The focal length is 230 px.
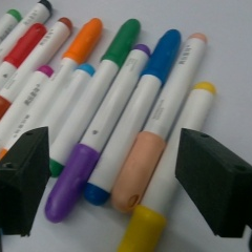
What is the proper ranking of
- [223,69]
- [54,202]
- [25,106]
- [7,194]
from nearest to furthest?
[7,194] → [54,202] → [25,106] → [223,69]

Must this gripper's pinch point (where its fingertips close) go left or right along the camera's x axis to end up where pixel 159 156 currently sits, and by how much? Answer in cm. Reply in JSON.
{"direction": "right", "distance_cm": 2.8}

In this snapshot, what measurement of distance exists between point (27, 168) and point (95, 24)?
0.495 feet

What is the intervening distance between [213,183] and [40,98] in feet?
0.413

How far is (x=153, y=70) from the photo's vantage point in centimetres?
16.0

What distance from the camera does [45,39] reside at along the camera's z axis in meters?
0.180

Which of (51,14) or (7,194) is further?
(51,14)

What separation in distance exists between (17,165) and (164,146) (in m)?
0.098

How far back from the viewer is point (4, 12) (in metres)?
0.218

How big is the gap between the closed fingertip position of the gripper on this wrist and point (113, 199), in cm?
3.9

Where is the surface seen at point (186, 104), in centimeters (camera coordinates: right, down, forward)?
(4.0, -1.5, 16.2)

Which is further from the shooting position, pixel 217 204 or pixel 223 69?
pixel 223 69

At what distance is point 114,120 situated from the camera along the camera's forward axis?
15.0 cm

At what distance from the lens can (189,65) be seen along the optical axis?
0.536 feet

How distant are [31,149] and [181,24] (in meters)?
0.172

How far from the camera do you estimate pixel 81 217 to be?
0.450 feet

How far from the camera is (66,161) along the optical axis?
13.9 cm

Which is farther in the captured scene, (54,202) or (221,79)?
(221,79)

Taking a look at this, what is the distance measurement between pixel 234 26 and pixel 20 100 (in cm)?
17.6

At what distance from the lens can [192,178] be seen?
9.2 centimetres

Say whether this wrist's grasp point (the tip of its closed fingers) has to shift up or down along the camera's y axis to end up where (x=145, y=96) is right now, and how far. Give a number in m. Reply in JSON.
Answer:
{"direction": "up", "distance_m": 0.026}

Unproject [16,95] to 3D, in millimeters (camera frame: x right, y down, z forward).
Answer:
(-83, -24, 163)

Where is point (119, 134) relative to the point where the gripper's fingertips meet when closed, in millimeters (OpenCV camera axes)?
(4, -1, 32)

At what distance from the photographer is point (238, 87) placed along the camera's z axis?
0.562ft

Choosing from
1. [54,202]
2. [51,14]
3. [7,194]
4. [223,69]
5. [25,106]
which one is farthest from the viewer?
[51,14]

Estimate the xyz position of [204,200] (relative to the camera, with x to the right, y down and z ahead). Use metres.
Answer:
(0.027, 0.026, 0.085)

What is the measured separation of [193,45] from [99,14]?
95 mm
